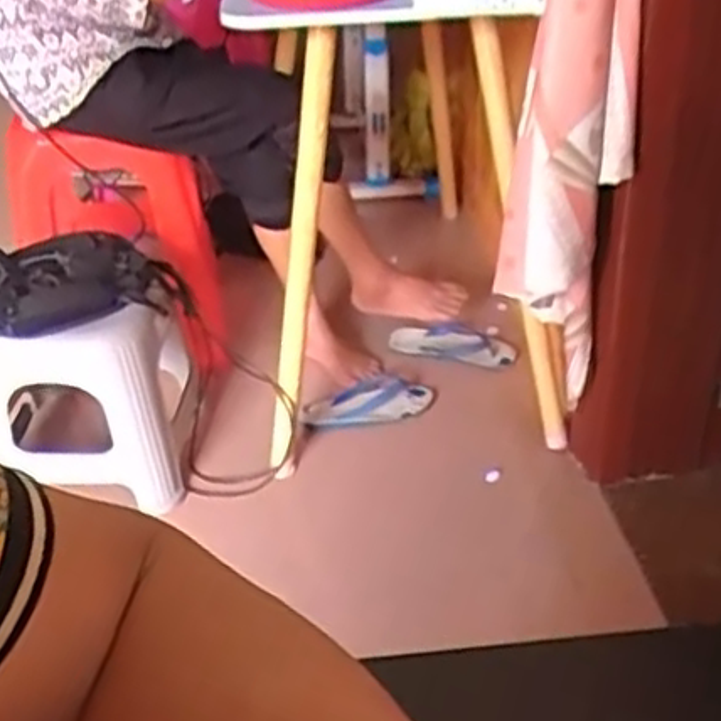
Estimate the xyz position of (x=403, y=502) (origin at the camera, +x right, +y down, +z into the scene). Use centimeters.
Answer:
(7.4, 24.5, 171.7)

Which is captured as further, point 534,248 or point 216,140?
point 216,140

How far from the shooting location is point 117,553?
33.2 centimetres

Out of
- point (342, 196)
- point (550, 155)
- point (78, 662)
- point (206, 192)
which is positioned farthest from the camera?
point (206, 192)

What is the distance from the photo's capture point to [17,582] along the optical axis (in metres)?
0.290

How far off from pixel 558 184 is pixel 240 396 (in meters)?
0.666

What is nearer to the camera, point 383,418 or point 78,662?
point 78,662

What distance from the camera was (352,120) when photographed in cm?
269.4

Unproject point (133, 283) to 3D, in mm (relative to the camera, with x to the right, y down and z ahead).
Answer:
(-347, -117, 1541)

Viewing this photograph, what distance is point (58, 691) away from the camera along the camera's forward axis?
0.321 m

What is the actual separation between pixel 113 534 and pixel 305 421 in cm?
142.7

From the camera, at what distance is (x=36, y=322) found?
1.471 m

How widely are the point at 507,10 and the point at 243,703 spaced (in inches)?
46.22

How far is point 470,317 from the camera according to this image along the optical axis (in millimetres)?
2071

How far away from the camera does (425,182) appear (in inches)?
98.79

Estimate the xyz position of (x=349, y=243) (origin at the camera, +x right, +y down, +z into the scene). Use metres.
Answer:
(-0.020, -0.219, 1.871)

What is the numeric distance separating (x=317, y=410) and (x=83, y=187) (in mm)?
836

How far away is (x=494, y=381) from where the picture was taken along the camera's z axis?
1.859 meters

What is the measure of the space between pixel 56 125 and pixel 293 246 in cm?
42.0

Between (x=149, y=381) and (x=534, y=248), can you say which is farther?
(x=149, y=381)

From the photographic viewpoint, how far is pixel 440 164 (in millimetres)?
2462

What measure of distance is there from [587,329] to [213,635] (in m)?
1.189

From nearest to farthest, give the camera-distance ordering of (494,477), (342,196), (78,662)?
(78,662)
(494,477)
(342,196)
